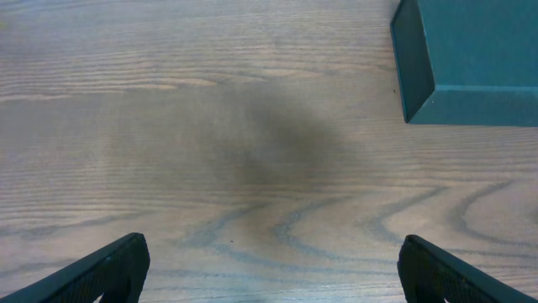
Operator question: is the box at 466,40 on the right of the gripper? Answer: Yes
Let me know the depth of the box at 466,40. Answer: Approximately 31.0 cm
